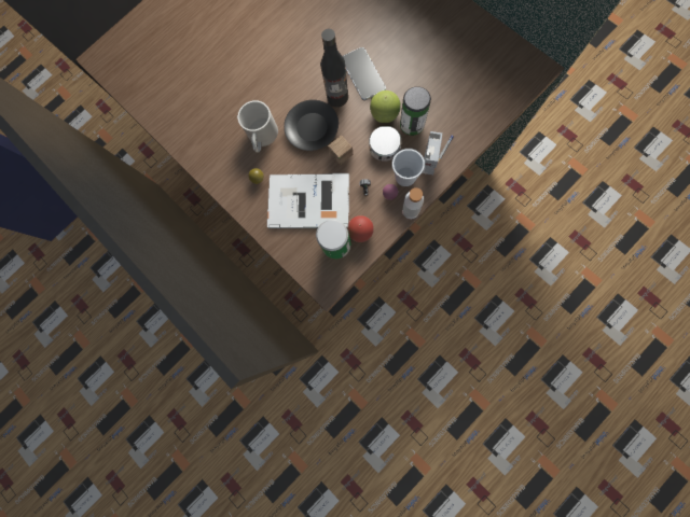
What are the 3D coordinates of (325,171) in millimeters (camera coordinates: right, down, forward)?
(-53, -231, 1033)

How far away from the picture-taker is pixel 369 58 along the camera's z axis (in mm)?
1076

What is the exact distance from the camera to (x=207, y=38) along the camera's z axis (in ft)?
3.726

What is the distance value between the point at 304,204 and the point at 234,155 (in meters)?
0.246

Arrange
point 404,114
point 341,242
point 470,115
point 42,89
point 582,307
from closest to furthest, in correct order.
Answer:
point 341,242 → point 404,114 → point 470,115 → point 582,307 → point 42,89

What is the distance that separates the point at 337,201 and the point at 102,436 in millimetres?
1502

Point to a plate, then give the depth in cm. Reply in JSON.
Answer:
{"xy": [311, 125], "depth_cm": 105.7}

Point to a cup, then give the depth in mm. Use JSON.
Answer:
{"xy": [408, 166], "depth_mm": 1009}

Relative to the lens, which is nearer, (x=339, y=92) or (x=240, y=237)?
(x=339, y=92)

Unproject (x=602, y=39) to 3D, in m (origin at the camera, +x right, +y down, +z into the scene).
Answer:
(1.204, -1.027, 1.820)

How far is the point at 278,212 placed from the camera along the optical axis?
101.1 centimetres

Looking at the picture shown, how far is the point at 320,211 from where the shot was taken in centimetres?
100.3

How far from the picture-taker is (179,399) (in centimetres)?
165.7

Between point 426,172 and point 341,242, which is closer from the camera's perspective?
point 341,242

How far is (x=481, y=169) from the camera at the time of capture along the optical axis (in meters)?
1.746

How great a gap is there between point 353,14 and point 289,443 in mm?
1555

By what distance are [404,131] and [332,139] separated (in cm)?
19.2

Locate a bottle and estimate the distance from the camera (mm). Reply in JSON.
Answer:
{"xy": [333, 70], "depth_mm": 921}

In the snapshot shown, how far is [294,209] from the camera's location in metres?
1.009

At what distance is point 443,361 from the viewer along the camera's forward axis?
1.608m

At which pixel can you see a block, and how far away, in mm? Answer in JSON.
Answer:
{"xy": [341, 150], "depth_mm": 993}
